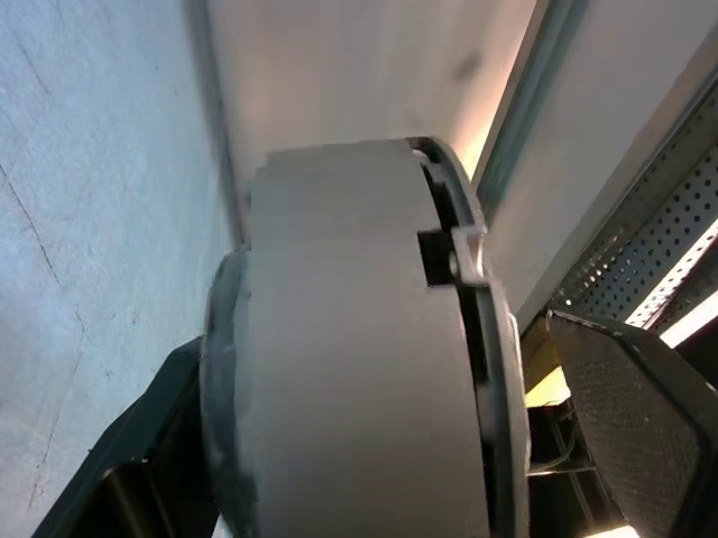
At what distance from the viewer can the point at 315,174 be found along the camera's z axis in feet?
0.253

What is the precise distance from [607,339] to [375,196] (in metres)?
0.051

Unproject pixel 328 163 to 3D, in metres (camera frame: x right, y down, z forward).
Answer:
(-0.006, -0.019, 0.079)

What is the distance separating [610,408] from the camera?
81mm

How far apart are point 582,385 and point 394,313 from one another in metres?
0.055

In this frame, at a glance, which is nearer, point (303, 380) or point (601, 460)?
point (303, 380)

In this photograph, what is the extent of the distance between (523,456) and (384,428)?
0.021m

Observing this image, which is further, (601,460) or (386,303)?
(601,460)

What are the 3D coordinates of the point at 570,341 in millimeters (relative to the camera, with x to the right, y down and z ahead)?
(46, 15, 97)

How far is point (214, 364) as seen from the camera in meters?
0.067

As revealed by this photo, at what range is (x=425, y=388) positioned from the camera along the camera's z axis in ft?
0.198

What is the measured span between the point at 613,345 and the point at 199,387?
7.3 centimetres

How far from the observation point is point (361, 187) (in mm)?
73

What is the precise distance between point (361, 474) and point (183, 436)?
0.093 feet

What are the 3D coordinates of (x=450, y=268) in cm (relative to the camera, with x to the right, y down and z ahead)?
(1.4, 0.0, 6.8)

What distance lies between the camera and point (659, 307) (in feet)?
2.478

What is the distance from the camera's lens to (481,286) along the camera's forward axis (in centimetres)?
6.6

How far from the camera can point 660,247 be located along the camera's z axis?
2.274 ft

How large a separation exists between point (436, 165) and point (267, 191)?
0.030 m

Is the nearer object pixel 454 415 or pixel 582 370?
pixel 454 415

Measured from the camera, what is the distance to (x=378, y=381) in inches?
2.39
